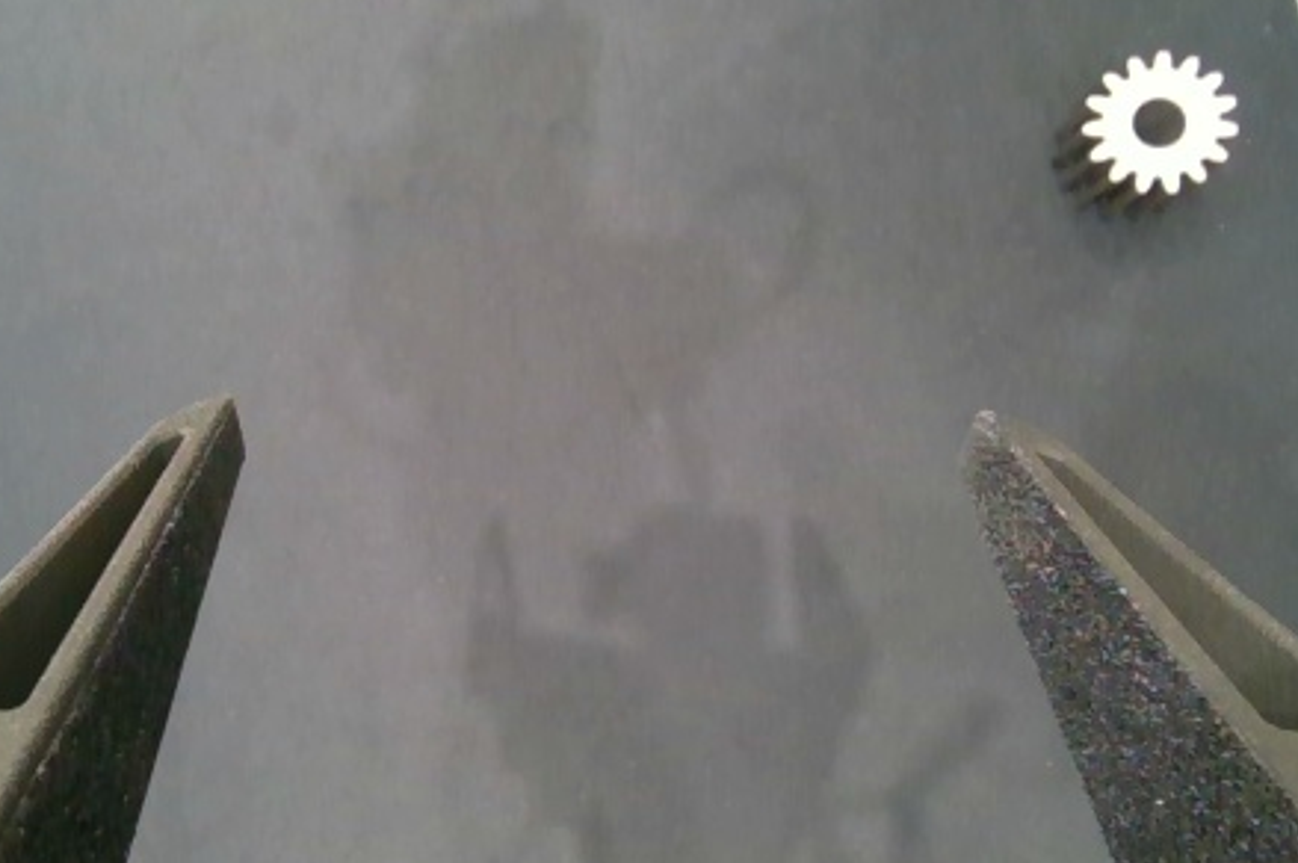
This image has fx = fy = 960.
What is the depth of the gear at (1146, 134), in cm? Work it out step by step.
Actual size ≈ 4.0 cm
Endpoints: (1091, 94), (1204, 176)
Apparent size = √((1204 − 1091)² + (176 − 94)²) = 140 px
Distance = focal length × actual size ÷ apparent size = 960 × 4.0 ÷ 140 = 27.4 cm
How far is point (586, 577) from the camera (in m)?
0.33
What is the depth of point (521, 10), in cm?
33.3
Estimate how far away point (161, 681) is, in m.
0.10
